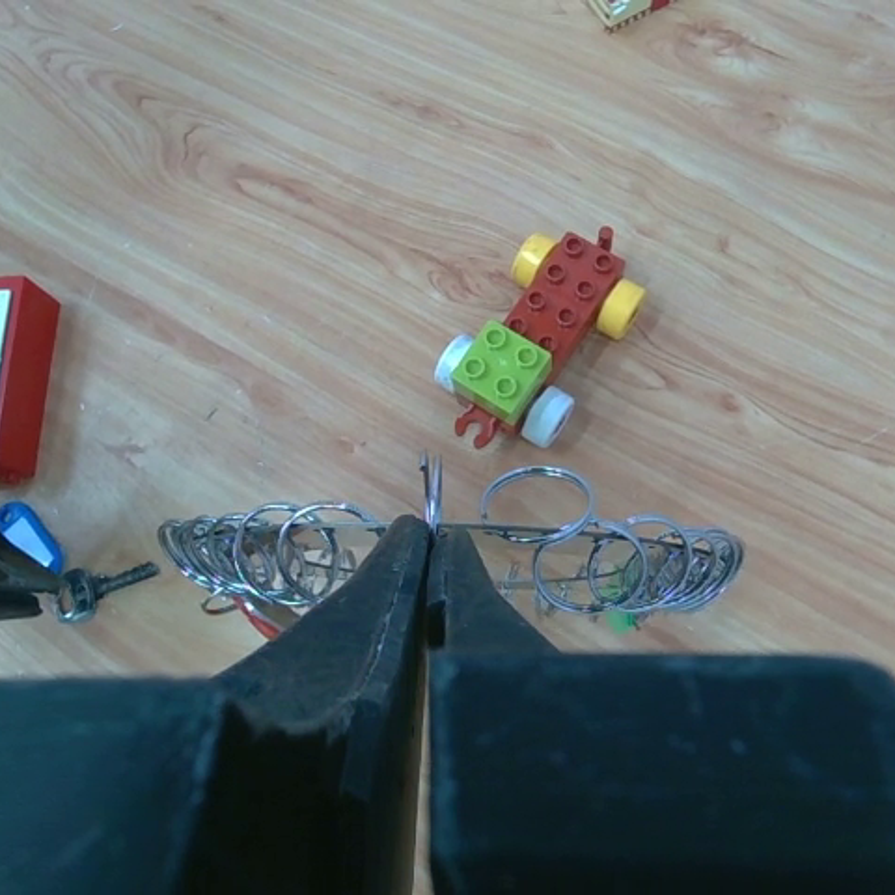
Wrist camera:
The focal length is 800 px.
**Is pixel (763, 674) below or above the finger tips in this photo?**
below

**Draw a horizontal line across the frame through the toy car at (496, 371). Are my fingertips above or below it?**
below

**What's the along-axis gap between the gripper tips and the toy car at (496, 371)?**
16.1 centimetres

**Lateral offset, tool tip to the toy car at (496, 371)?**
right 2.0 centimetres

